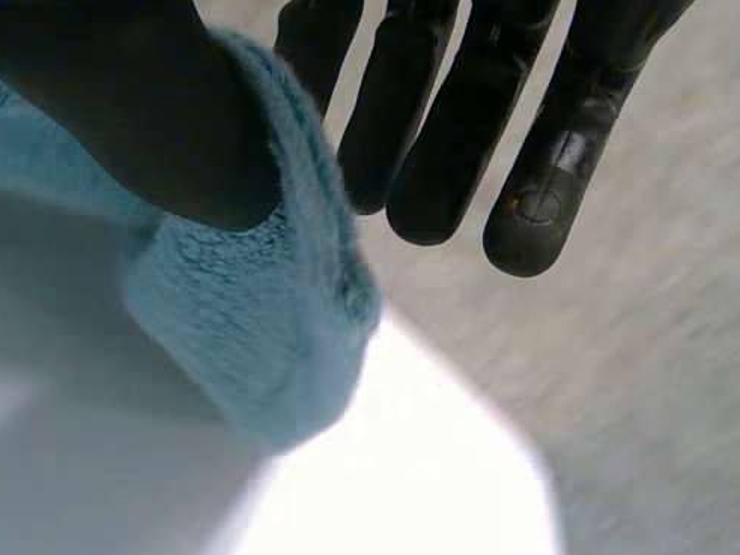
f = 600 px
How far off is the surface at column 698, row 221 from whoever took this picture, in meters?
Its depth is about 0.580m.

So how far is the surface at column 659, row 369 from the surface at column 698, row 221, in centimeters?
It comes to 15.6cm.

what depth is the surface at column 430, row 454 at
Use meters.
Close to 0.480m.

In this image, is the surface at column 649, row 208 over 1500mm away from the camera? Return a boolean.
false

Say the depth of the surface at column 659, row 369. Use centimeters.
Somewhere near 62.7cm.

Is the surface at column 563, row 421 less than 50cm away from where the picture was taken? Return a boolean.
false

